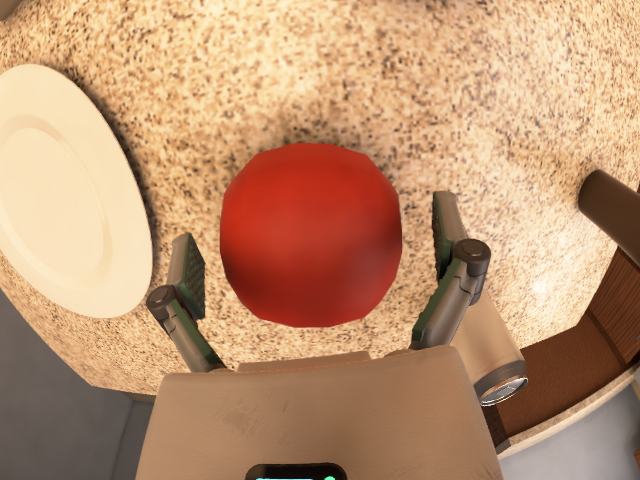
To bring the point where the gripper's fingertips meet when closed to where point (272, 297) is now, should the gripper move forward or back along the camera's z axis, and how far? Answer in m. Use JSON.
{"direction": "back", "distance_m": 0.021}

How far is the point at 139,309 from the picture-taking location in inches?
11.73

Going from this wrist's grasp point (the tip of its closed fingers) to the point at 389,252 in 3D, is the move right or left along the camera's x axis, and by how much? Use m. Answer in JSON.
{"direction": "right", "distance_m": 0.039}

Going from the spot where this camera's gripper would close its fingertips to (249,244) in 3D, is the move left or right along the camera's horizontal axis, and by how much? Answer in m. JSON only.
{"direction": "left", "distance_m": 0.027}

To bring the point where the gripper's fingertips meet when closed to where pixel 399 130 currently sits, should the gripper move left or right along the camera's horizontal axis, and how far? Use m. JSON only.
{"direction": "right", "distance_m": 0.064}

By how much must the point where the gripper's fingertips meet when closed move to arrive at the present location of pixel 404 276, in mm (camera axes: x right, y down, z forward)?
(90, 43, 119)

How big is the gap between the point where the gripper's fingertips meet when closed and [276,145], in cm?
8.1

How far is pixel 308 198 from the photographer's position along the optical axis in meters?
0.123

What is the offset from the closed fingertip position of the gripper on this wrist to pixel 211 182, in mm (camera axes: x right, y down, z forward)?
(-82, -40, 56)

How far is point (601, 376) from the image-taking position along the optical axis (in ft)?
3.905

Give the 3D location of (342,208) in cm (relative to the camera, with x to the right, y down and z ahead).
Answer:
(1.0, -1.4, 12.4)

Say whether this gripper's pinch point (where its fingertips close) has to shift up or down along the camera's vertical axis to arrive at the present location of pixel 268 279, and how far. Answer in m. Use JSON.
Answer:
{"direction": "down", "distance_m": 0.025}

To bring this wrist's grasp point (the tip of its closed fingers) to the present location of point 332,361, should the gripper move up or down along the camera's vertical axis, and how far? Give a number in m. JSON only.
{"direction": "down", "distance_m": 0.036}

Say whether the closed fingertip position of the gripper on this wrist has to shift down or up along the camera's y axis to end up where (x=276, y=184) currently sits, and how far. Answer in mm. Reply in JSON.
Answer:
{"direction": "up", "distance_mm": 18}

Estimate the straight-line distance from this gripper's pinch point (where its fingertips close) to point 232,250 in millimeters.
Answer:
46

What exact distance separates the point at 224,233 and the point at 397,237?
8.8cm

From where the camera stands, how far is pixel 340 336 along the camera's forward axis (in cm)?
32.8

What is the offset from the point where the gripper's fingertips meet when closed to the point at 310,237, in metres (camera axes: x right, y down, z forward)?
(0.001, 0.005, -0.037)

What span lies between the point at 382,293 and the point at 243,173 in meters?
0.101

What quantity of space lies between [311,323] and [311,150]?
0.307 feet
